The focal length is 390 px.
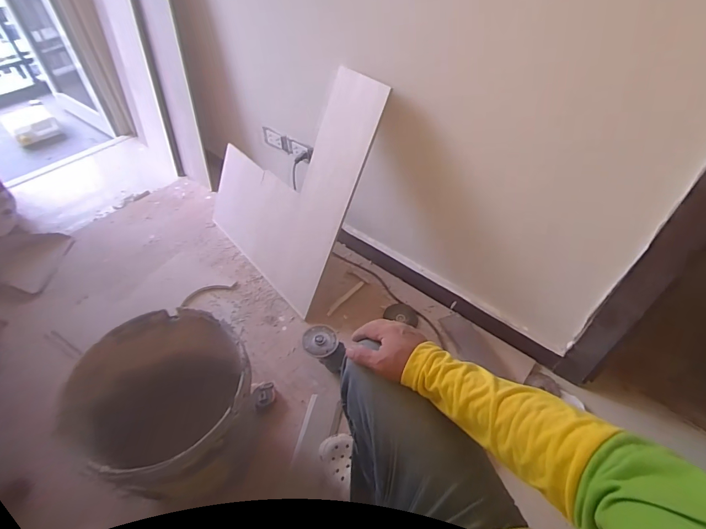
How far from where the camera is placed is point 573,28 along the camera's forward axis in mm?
829

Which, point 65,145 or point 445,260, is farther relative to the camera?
point 65,145

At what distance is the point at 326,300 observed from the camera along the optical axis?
119.0 centimetres

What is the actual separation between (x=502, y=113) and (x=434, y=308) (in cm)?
56.5

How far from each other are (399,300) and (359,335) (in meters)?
0.62

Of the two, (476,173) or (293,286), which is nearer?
(476,173)

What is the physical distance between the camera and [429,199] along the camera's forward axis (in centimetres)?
111.9

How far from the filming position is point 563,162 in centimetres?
92.0

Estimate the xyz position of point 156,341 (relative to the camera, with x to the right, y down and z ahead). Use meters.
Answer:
(-0.405, 0.160, 0.810)

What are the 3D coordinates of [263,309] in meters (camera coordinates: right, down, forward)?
(-0.276, 0.141, 1.217)

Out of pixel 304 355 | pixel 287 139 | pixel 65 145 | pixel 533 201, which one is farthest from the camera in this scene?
pixel 65 145

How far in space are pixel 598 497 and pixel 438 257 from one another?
0.86 m

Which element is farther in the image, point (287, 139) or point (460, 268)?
point (287, 139)

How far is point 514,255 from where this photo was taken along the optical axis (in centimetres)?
103.8

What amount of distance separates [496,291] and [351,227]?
19.79 inches

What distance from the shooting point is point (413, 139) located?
103.5 centimetres

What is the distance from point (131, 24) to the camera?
1.50 m

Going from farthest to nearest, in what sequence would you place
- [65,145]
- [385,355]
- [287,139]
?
[65,145], [287,139], [385,355]

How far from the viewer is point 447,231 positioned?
112.6 cm

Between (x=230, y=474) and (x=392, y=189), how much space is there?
33.68 inches

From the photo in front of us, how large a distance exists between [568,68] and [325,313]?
863 millimetres

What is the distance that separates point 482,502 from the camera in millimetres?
508

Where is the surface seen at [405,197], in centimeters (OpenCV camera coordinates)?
(15.2, -19.5, 114.5)
